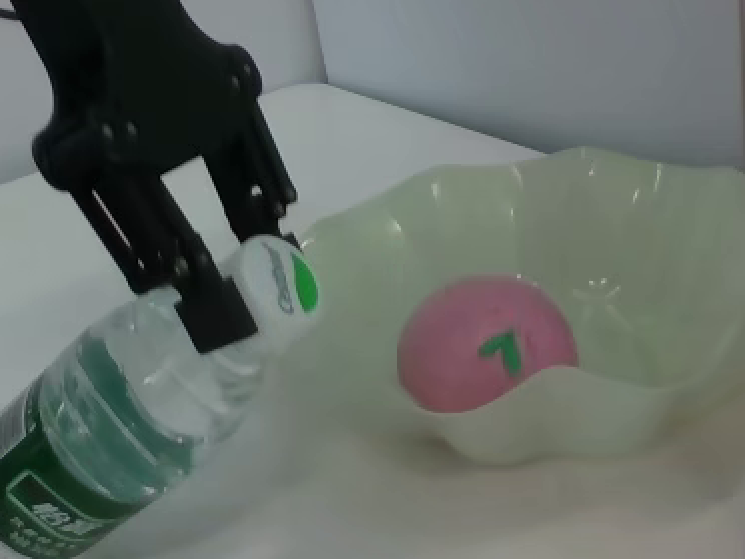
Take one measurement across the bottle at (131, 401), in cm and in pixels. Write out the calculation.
Physical size ~ 5.6 cm
Endpoints: (77, 342), (193, 470)
Size in the image = sqrt((193 - 77)**2 + (470 - 342)**2) = 173 px
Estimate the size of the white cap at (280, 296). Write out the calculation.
Physical size ~ 3.3 cm
Endpoints: (252, 241), (301, 336)
Size in the image = sqrt((301 - 252)**2 + (336 - 241)**2) = 107 px
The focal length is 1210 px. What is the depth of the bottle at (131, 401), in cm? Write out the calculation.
Distance from the camera = focal length * physical size / size in the image = 1210 * 5.6 / 173 = 39.2 cm
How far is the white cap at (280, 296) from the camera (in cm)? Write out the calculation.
Distance from the camera = focal length * physical size / size in the image = 1210 * 3.3 / 107 = 37.3 cm
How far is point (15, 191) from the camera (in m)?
0.885
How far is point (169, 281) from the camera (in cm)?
35.9
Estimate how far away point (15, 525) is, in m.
0.414
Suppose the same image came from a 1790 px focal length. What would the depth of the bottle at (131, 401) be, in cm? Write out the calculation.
Distance from the camera = focal length * physical size / size in the image = 1790 * 5.6 / 173 = 57.9 cm
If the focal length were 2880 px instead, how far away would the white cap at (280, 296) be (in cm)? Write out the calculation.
Distance from the camera = focal length * physical size / size in the image = 2880 * 3.3 / 107 = 88.8 cm
